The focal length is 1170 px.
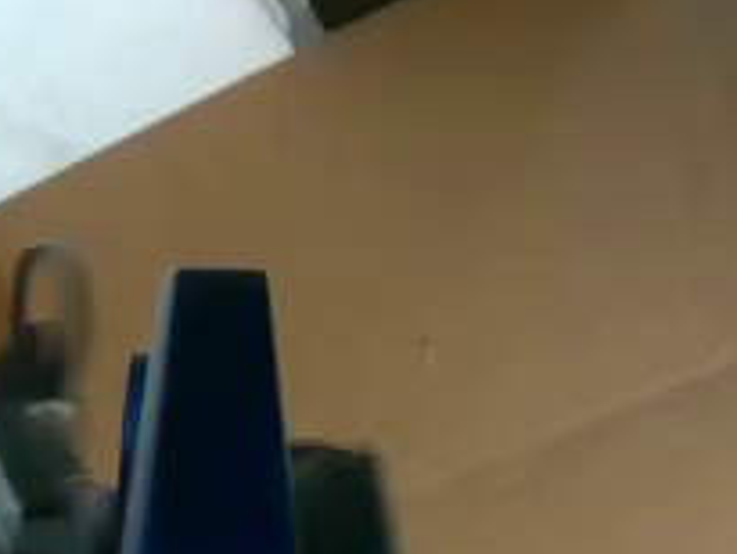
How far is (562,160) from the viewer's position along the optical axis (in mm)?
1048

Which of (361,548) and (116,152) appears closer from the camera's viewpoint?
(361,548)

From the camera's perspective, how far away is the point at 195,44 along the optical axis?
0.934 meters

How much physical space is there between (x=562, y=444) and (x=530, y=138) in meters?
0.266

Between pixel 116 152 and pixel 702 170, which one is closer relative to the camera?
pixel 702 170

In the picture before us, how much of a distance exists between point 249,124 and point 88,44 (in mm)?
277

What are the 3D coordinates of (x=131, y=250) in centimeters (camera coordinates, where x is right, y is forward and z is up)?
(-22.9, 110.6, 2.6)

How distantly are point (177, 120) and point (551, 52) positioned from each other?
34.0 cm

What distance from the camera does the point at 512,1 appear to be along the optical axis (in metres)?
1.060

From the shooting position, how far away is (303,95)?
1.084 m

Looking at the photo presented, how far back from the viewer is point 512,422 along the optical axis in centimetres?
104.8

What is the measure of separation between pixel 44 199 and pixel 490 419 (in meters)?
0.473

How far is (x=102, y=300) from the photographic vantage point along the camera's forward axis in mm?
1110

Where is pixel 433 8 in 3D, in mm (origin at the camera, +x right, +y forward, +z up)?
(52, 1070, 235)

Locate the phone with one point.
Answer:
[210,530]

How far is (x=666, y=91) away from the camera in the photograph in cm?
103.7

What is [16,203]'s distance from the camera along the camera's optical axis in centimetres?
112.6

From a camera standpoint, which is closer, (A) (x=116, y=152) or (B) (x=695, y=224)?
(B) (x=695, y=224)
